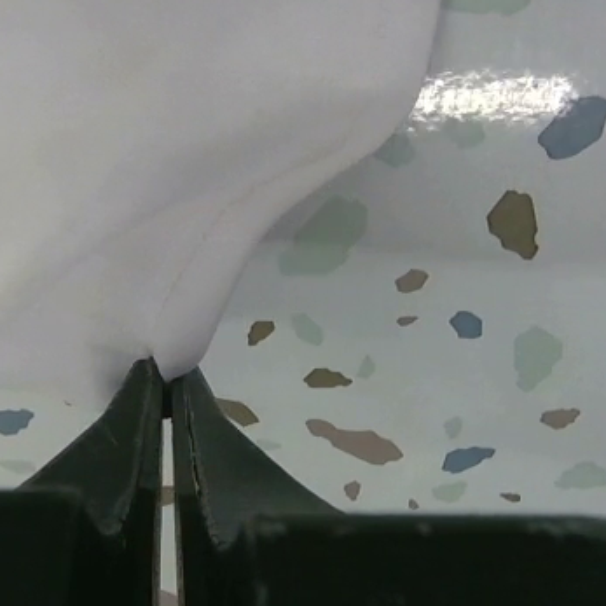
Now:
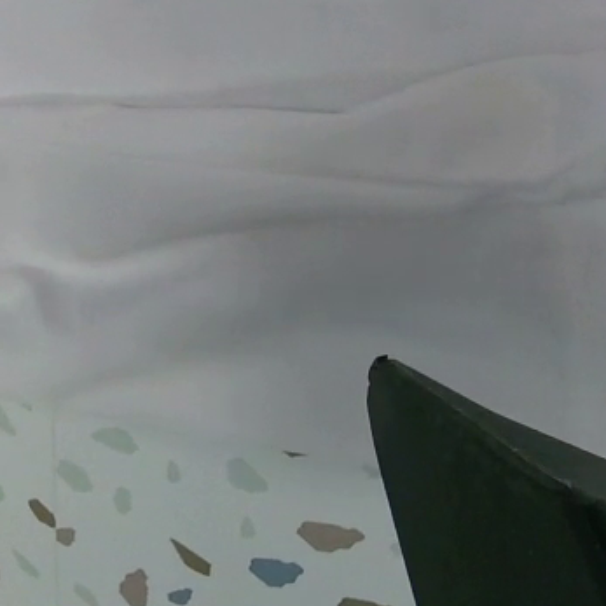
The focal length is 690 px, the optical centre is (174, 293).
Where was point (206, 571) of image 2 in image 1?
out of view
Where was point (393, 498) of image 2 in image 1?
on the gripper
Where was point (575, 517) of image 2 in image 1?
on the gripper
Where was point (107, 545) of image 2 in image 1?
out of view
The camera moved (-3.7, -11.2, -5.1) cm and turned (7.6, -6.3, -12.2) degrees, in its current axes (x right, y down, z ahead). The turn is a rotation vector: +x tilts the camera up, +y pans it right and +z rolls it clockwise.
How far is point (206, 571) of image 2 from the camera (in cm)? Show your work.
In image 1: out of view, so can't triangulate
Depth by eye ≈ 24.7 cm
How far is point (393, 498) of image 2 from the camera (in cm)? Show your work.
In image 1: it moves with the camera, so can't triangulate
Depth by eye ≈ 13.2 cm
